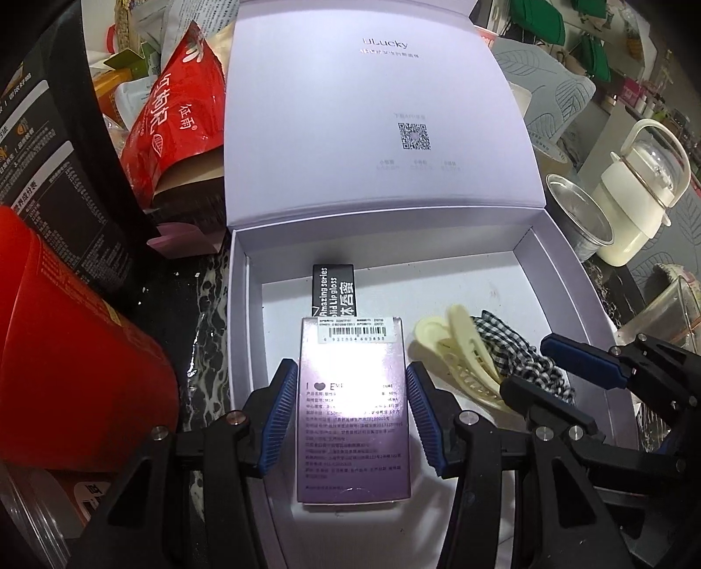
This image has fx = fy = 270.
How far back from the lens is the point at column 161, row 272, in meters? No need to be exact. About 0.18 m.
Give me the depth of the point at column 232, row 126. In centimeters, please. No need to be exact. It's about 12 cm away.
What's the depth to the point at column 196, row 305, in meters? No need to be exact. Somewhere near 0.17 m.
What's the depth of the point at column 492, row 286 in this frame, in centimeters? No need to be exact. Depth: 18 cm.
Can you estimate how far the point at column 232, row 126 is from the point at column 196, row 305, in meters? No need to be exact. I'd say 0.12 m.
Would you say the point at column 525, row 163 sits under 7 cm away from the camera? No.
